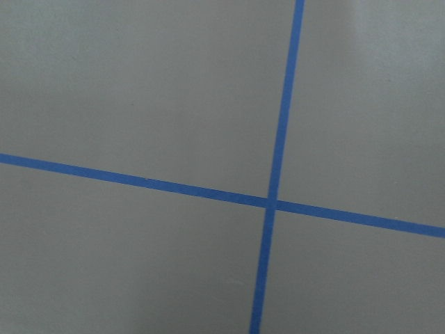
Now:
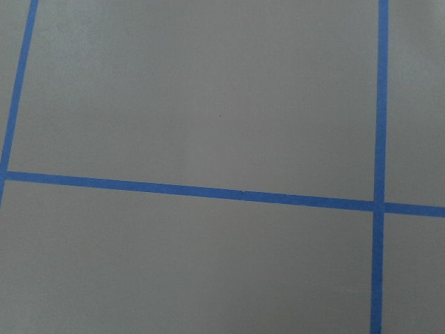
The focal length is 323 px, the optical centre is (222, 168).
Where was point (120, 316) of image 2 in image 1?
[13, 291]
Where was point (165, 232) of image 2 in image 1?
[67, 213]
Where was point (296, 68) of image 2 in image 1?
[210, 66]
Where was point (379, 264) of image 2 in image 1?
[265, 258]
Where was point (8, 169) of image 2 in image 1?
out of view
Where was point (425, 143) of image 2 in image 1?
[321, 147]
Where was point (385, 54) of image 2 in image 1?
[294, 61]
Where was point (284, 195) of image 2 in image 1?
[184, 186]
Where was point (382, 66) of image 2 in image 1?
[290, 72]
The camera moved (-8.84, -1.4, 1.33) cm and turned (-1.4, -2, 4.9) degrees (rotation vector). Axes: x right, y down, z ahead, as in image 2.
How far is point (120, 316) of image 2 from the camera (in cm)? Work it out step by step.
Match in image 1: (13, 291)
Lens distortion: small
Corrected for the turn = (13, 291) rotated by (1.4, 2, -4.9) degrees = (41, 296)
Disparity in x = 41 − 120 = -79 px
Pixels from centre = 41 − 222 = -181 px
Depth = (focal length × move right − pixels from centre × move ahead) ÷ disparity = (323 × (-8.84) − (-181) × 1.33) ÷ (-79) = (-2855.32 − (-240.73)) ÷ (-79) = -2614.59 ÷ (-79) = 33.1 cm
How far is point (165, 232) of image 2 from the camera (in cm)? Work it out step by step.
Match in image 1: (67, 213)
Lens distortion: small
Corrected for the turn = (67, 213) rotated by (1.4, 2, -4.9) degrees = (85, 217)
Disparity in x = 85 − 165 = -80 px
Pixels from centre = 85 − 222 = -137 px
Depth = (focal length × move right − pixels from centre × move ahead) ÷ disparity = (323 × (-8.84) − (-137) × 1.33) ÷ (-80) = (-2855.32 − (-182.21)) ÷ (-80) = -2673.11 ÷ (-80) = 33.4 cm
